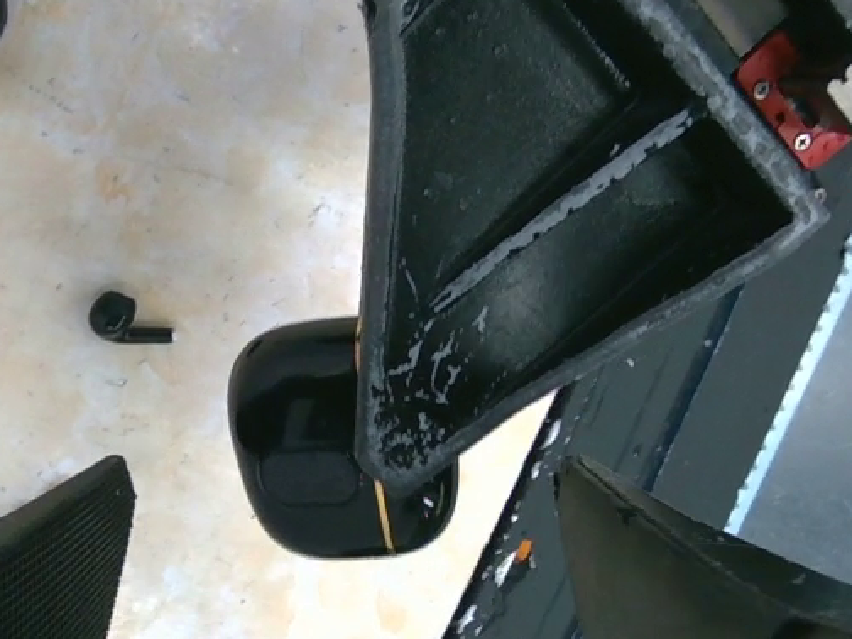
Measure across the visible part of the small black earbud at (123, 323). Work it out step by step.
Real size ≈ 2.4 cm
Edges: (95, 301), (150, 344)
Apparent size = √((150 - 95)² + (344 - 301)²) = 70 px
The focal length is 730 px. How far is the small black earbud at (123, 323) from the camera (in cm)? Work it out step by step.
Distance = focal length × real size / apparent size = 730 × 2.4 / 70 = 25.0 cm
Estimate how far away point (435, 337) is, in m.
0.12
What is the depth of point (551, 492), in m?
0.34
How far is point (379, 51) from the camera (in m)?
0.09
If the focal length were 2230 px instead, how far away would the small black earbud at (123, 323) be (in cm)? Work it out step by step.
Distance = focal length × real size / apparent size = 2230 × 2.4 / 70 = 76.5 cm
